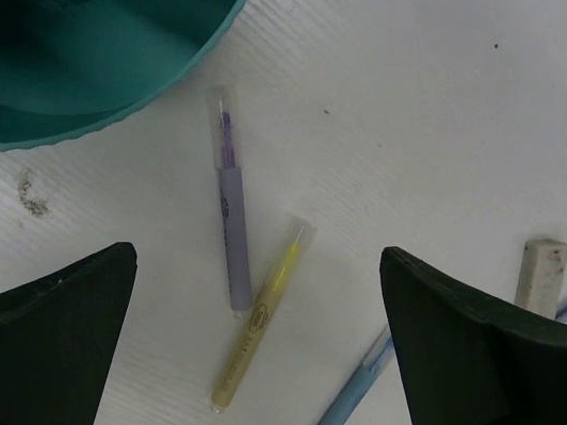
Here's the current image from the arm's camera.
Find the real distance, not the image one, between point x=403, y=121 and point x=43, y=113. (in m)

0.163m or so.

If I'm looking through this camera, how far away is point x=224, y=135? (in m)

I'd estimate 0.196m.

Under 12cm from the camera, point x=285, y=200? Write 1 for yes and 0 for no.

0

